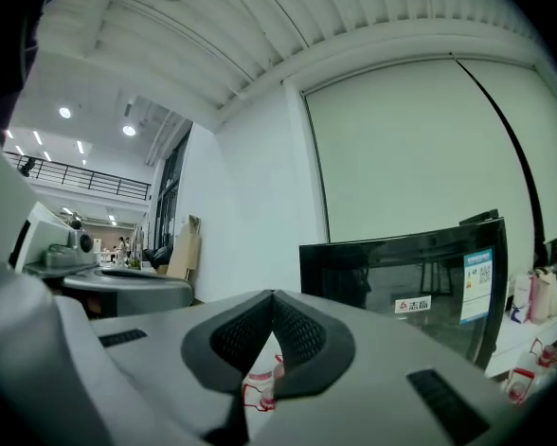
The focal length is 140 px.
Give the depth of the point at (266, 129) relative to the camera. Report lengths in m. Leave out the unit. 1.20
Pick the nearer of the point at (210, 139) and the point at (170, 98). point at (170, 98)
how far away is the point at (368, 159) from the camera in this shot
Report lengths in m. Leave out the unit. 0.87
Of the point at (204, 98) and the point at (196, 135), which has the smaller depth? point at (204, 98)
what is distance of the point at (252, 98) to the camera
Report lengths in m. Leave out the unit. 1.36
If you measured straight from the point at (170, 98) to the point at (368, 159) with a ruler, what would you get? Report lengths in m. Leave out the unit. 2.21
